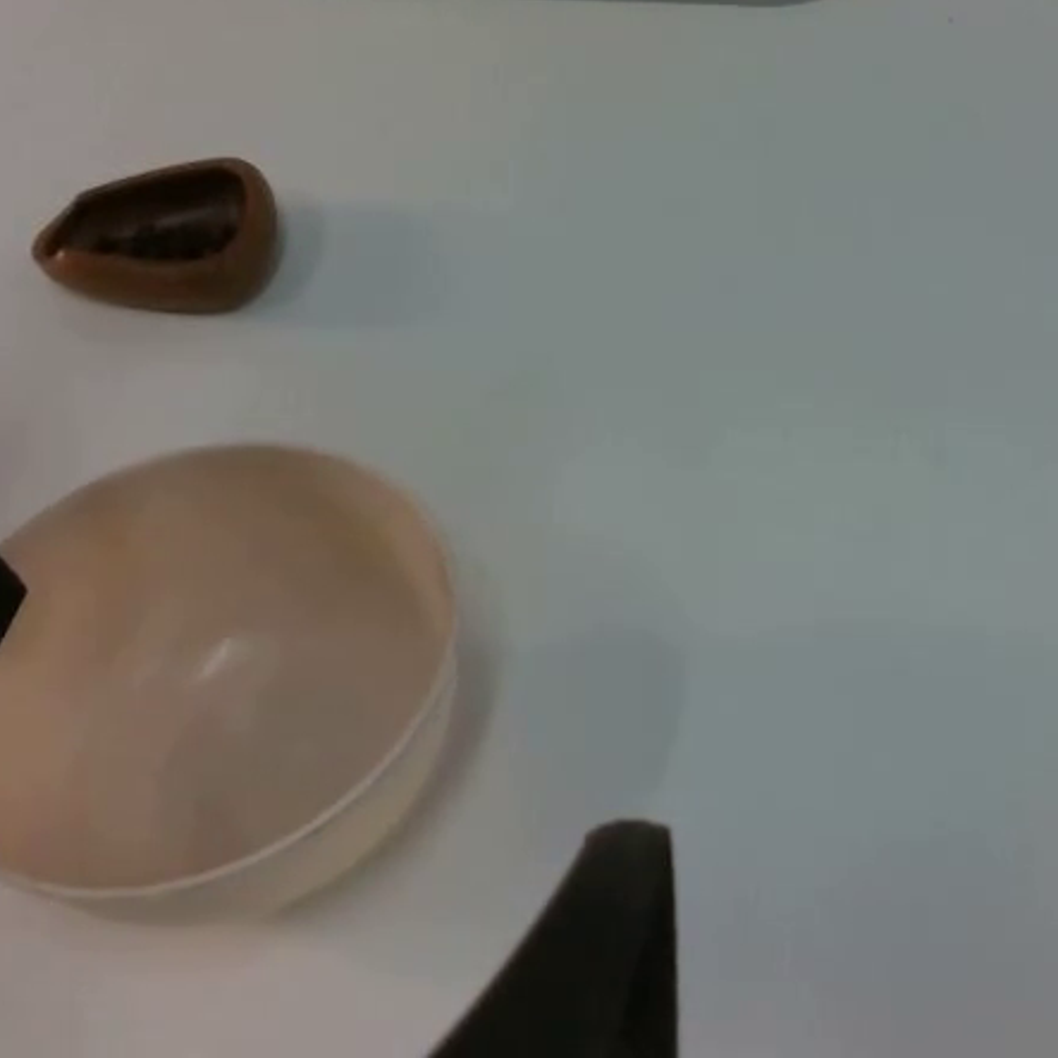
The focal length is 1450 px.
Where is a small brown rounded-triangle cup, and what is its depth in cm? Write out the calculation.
Pixel: (177, 240)
Edge pixels: (39, 235), (275, 235)
Span in the image = 275 - 39 = 236 px
True span ≈ 9.5 cm
Distance = focal length * true span / span in the image = 1450 * 9.5 / 236 = 58.4 cm
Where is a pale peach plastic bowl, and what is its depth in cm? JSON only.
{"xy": [216, 689], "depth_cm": 45.9}
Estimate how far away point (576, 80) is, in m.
0.681
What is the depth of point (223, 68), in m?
0.696
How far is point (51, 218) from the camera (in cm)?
62.3
